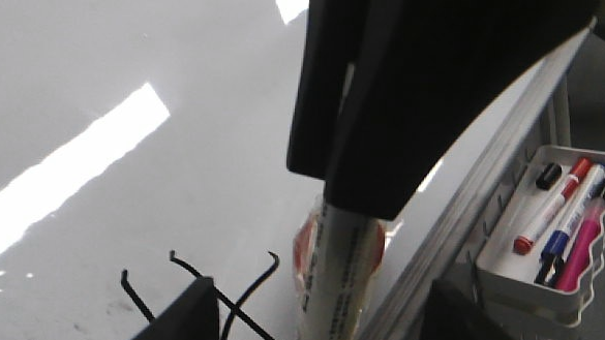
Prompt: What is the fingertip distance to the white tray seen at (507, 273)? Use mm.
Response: The separation between the fingertips and the white tray seen at (507, 273) measures 393 mm.

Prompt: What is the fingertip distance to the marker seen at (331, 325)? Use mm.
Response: The separation between the fingertips and the marker seen at (331, 325) measures 28 mm.

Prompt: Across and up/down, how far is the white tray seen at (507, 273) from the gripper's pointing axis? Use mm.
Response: To line the gripper up with the white tray seen at (507, 273) in its own frame, it should move 174 mm to the right and 180 mm down.

